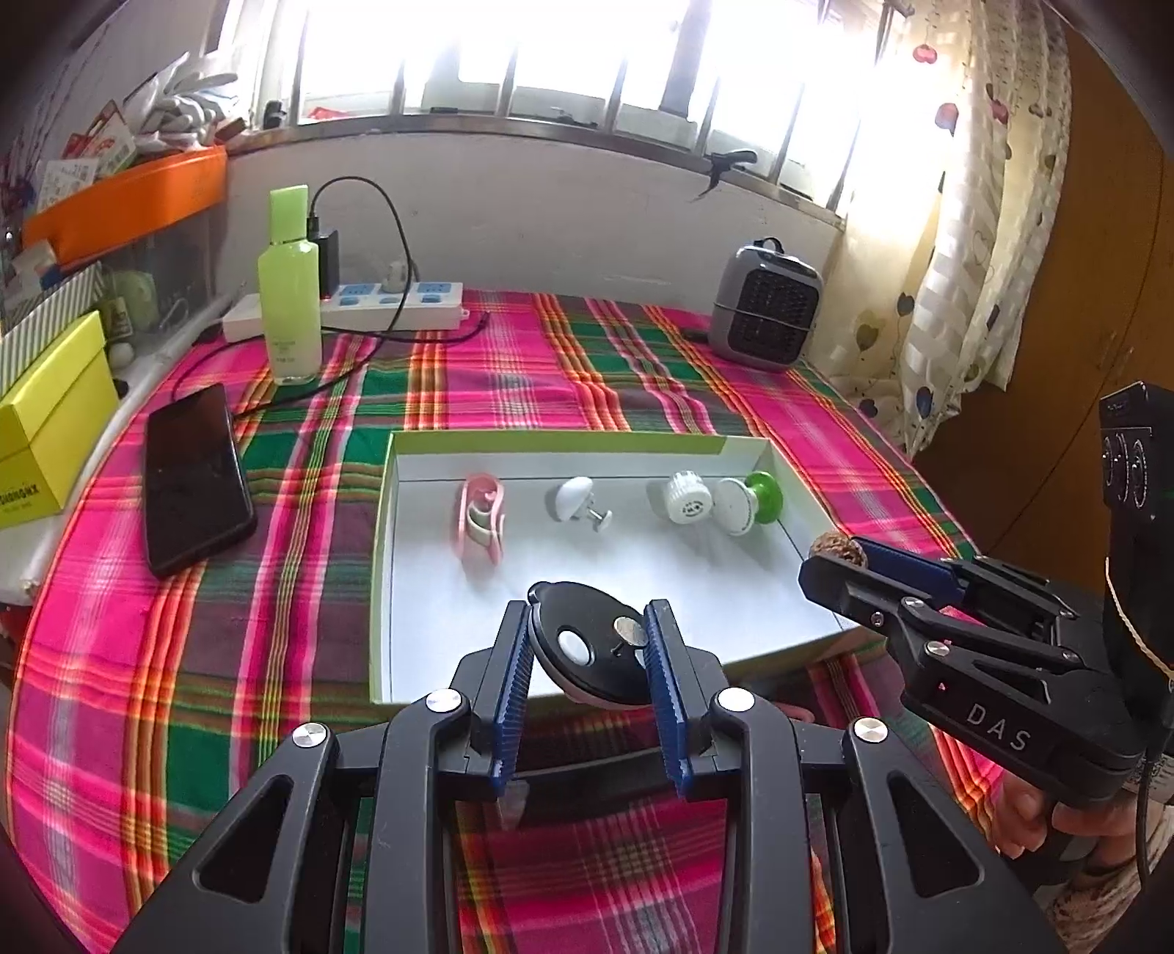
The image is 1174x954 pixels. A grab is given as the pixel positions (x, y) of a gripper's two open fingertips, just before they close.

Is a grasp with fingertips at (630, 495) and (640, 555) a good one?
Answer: No

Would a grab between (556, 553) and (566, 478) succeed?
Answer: No

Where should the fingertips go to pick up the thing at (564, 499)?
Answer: [[542, 506], [621, 525]]

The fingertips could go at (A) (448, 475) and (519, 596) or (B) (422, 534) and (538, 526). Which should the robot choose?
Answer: B

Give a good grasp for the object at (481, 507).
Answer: [[439, 524], [521, 526]]

